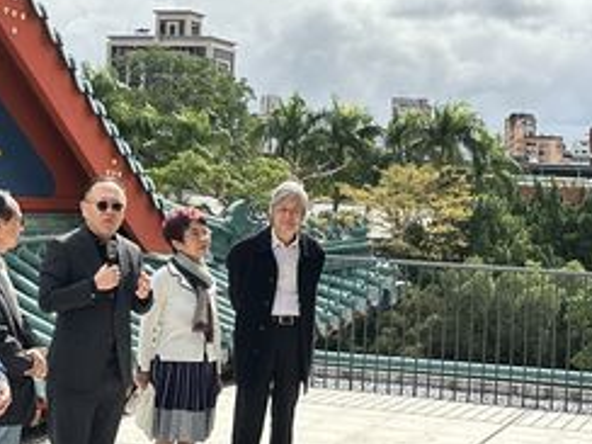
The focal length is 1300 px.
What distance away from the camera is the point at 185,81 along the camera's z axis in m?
56.0

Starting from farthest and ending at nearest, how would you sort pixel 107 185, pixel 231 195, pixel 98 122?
pixel 231 195
pixel 98 122
pixel 107 185

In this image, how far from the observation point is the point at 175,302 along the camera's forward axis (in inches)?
241

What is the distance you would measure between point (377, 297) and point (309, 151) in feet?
113

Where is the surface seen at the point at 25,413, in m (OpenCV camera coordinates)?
(-1.05, 0.74, 5.05)

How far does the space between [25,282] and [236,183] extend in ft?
109

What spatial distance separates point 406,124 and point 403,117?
0.28 metres

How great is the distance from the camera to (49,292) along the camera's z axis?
5498mm

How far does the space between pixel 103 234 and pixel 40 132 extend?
3.72m

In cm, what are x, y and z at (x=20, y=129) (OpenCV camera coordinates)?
(-191, -64, 897)

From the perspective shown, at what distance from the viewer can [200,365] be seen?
618 cm

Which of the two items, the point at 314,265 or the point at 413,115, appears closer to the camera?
the point at 314,265

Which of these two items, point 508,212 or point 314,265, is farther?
point 508,212

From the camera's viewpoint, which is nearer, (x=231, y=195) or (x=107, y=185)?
(x=107, y=185)

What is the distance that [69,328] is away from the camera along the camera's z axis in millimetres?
5564

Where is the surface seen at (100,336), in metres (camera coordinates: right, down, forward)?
(-0.84, 0.49, 5.60)

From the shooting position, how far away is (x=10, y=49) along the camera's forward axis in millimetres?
8456

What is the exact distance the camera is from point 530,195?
50739mm

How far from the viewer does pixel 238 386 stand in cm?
671

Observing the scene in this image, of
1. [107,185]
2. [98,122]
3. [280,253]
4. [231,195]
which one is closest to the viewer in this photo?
[107,185]

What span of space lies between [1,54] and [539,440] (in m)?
4.55

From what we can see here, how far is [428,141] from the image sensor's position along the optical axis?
4614cm

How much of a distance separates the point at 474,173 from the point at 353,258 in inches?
1348
